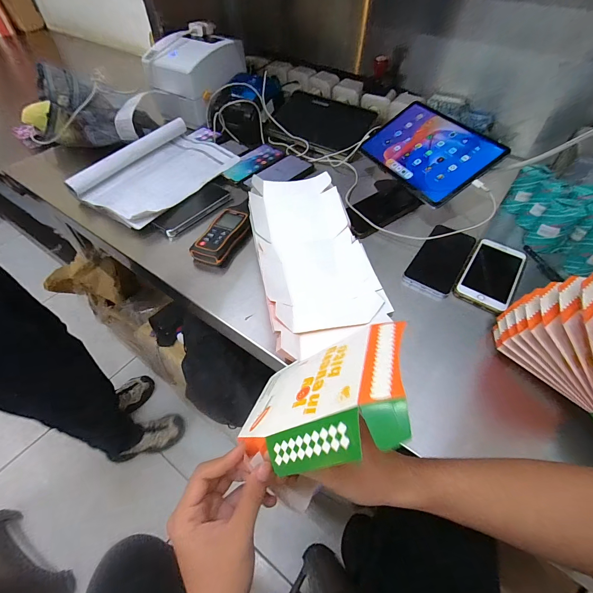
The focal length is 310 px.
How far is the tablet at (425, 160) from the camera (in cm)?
61.2
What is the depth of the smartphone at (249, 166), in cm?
72.2
